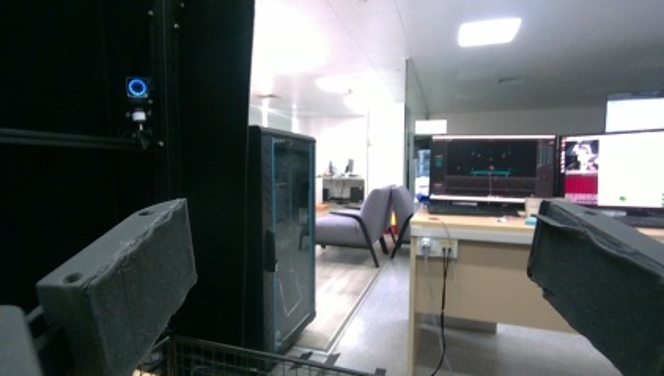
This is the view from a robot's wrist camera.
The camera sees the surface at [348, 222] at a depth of 339.2 centimeters.
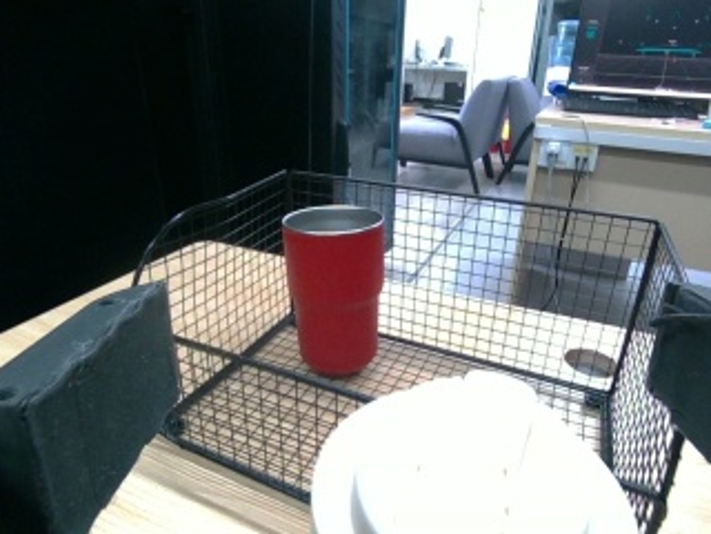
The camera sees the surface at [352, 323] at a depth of 40.3 centimeters.
